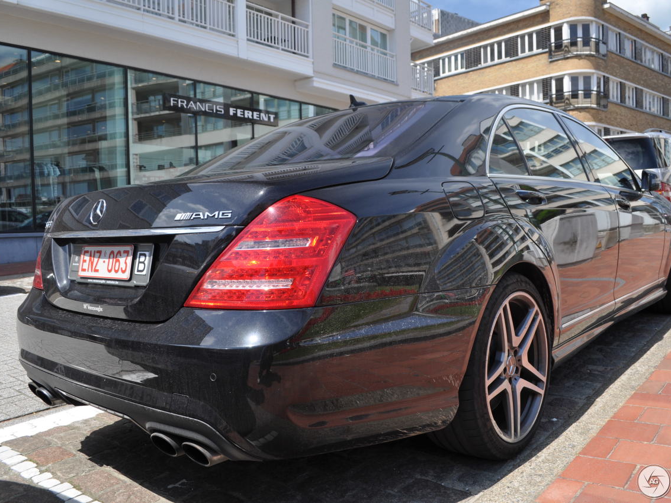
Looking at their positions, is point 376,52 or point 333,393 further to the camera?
point 376,52

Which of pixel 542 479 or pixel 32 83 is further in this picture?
pixel 32 83

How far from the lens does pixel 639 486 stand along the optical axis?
217 cm

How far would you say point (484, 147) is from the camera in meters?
2.66

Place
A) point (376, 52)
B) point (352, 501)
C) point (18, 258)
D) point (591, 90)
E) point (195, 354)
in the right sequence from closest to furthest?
point (195, 354) < point (352, 501) < point (18, 258) < point (376, 52) < point (591, 90)

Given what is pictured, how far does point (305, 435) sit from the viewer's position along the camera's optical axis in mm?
1804

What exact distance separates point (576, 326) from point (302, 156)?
5.48ft

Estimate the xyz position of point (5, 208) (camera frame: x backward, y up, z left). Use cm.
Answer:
(-1214, 88, 666)

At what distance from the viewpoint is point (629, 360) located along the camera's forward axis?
153 inches

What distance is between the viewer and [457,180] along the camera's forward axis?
234 cm

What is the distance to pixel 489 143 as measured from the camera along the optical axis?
271cm

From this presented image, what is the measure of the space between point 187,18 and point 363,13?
7.62m

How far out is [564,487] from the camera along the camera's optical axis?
2190 millimetres

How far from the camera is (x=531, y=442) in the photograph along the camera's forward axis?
266 cm

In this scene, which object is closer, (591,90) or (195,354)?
(195,354)

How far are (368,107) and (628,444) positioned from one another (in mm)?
1935

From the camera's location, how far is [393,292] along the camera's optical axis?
1.96 meters

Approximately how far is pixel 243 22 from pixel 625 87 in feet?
125

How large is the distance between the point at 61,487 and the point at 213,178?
4.56 ft

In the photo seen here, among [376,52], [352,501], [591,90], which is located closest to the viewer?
[352,501]

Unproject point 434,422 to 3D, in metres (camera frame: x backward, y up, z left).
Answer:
(-2.10, -0.60, -0.35)

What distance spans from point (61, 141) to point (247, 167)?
1170cm

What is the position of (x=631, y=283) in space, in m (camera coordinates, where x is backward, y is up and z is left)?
(-3.82, -0.20, -1.91)
